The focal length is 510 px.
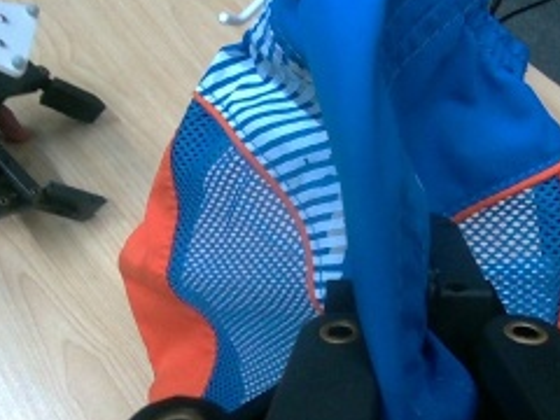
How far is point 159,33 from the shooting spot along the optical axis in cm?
49.9

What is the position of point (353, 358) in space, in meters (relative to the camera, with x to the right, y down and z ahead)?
(0.010, 0.021, 0.069)

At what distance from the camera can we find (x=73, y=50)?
0.485 meters

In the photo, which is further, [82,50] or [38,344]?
[82,50]

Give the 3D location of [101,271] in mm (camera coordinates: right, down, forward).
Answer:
(-118, 42, 358)

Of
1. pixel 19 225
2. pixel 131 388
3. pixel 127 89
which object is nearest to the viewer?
pixel 131 388

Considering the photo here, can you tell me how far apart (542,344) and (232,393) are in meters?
0.092

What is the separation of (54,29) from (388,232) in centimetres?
50.9

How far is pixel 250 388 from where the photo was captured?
0.133 metres

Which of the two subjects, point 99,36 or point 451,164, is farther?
point 99,36

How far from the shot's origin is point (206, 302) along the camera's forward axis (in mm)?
143

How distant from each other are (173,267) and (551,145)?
111mm

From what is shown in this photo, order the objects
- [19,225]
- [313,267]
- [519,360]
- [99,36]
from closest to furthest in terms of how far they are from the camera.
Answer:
1. [519,360]
2. [313,267]
3. [19,225]
4. [99,36]

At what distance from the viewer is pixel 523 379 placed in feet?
0.193

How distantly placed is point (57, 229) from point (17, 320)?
6.8 centimetres

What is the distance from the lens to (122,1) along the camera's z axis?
527 mm

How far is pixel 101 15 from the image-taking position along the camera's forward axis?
1.687 feet

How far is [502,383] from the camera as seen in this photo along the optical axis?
6.3 cm

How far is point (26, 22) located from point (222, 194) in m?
0.248

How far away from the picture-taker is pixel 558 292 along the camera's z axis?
0.388 feet

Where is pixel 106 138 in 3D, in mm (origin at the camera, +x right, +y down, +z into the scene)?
(-135, -56, 425)

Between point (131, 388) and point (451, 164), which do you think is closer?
point (451, 164)

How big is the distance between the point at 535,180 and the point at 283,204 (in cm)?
6.6
